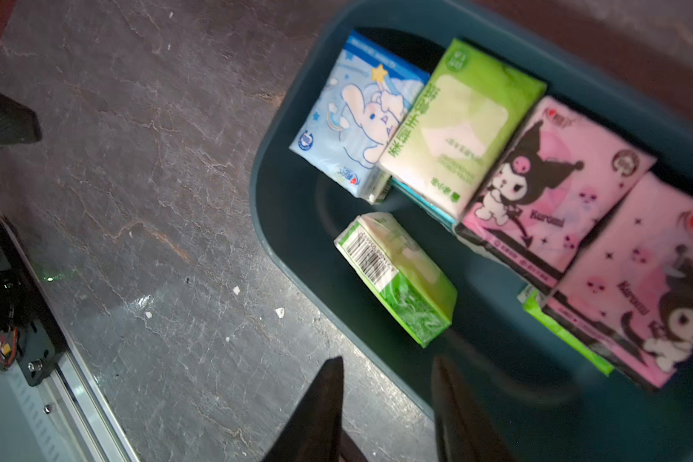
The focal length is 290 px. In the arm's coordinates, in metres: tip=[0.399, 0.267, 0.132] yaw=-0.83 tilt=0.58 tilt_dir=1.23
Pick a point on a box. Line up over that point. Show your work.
Box: at (264, 193)
Where the gripper would land: (419, 318)
Error right in the picture ~ -0.096 m
Error up in the picture ~ 0.064 m
Picture right, in the arm's axes = (cos(yaw), sin(yaw)) = (cos(-0.83), sin(-0.83)) = (0.675, -0.738)
Picture up, in the arm's axes = (-sin(yaw), cos(yaw)) = (0.738, 0.675)
Move = error right * picture right + error up * picture up = -0.096 * (0.675, -0.738) + 0.064 * (0.738, 0.675) = (-0.018, 0.114) m
Target = tip + move = (0.399, 0.267) + (-0.018, 0.114) = (0.381, 0.381) m
Distance to move = sqrt((-0.018)**2 + 0.114**2) = 0.115 m
Lined up before moving (within 0.02 m)? 0.115 >= 0.02, so no
